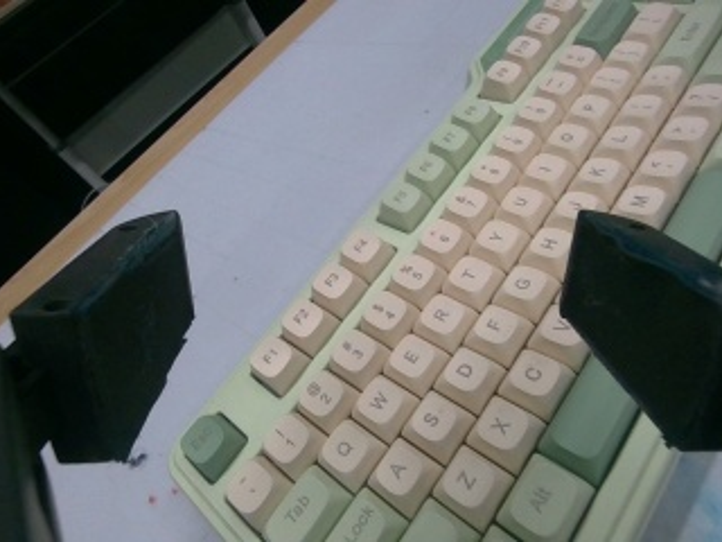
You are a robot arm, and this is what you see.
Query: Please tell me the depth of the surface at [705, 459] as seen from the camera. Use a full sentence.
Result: The z-distance from the camera to the surface at [705, 459] is 0.146 m.
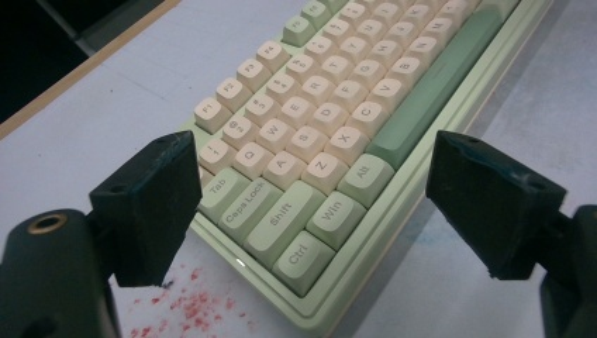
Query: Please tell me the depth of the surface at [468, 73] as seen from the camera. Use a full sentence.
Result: The z-distance from the camera to the surface at [468, 73] is 0.165 m.
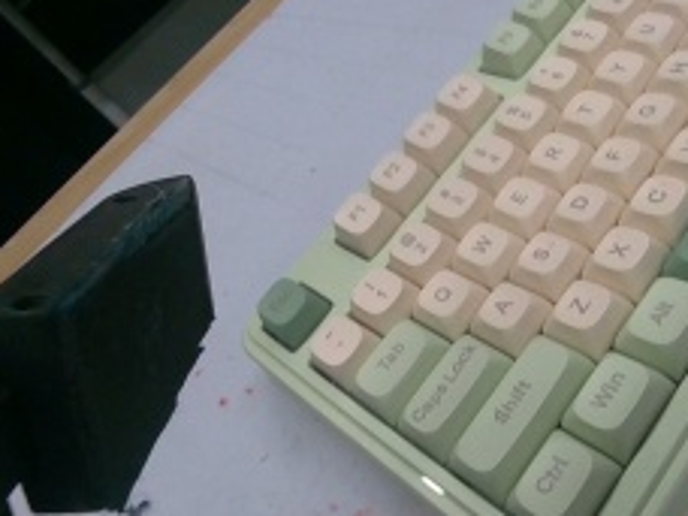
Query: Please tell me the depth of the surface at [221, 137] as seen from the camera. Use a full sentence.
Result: The z-distance from the camera to the surface at [221, 137] is 0.389 m.
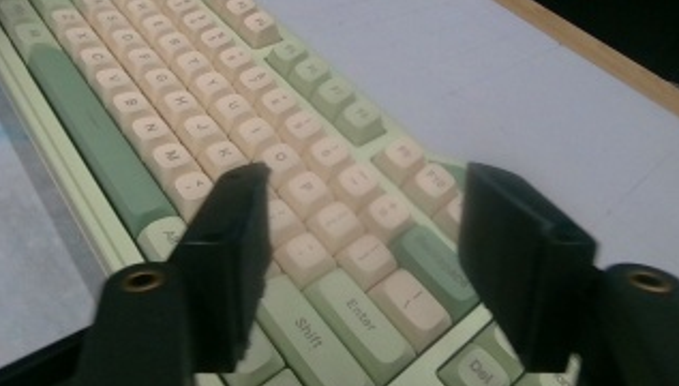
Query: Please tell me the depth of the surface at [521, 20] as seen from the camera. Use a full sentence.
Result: The z-distance from the camera to the surface at [521, 20] is 0.411 m.
